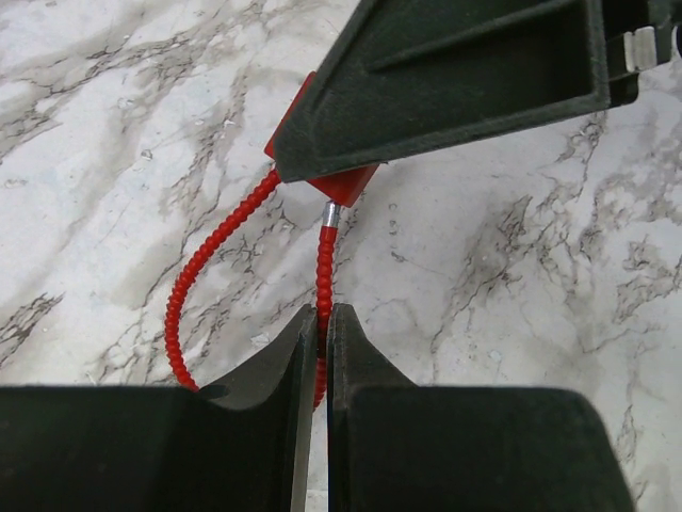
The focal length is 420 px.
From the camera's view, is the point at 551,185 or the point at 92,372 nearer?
the point at 92,372

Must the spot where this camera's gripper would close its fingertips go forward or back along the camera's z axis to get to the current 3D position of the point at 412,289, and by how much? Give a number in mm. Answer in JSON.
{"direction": "forward", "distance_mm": 113}

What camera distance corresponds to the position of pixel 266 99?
0.299 metres

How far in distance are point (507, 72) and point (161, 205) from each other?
22.3cm

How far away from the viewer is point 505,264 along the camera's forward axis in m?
0.276

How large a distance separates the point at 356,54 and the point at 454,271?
185 mm

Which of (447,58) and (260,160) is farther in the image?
(260,160)

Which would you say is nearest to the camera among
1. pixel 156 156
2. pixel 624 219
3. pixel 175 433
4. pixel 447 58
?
pixel 175 433

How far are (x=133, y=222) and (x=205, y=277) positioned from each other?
0.058 m

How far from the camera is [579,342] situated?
0.861 feet

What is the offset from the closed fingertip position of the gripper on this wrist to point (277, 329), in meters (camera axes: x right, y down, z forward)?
(-0.032, 0.021, 0.095)

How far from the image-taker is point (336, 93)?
110mm

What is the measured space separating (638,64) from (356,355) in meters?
0.093

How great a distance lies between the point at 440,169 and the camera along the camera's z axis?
29.5 cm

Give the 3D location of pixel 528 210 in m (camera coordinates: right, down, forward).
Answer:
(0.128, -0.036, 0.292)

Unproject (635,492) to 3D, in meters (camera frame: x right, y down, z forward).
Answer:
(0.165, 0.131, 0.235)

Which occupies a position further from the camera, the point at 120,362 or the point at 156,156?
the point at 156,156

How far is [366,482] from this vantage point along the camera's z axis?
0.029 meters

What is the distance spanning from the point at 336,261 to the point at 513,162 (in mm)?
153

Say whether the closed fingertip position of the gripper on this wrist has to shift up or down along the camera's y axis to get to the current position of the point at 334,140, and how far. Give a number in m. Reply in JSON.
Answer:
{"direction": "up", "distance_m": 0.051}

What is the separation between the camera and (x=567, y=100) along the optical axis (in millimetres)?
96

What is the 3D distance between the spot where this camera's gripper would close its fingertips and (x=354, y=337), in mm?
41

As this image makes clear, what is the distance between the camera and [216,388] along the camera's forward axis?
7.5cm

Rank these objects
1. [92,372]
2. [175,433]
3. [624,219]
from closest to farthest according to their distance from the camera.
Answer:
1. [175,433]
2. [92,372]
3. [624,219]

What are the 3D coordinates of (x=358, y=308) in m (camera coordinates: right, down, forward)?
(0.008, 0.028, 0.254)

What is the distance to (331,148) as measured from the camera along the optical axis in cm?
11.2

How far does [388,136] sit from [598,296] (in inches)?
9.23
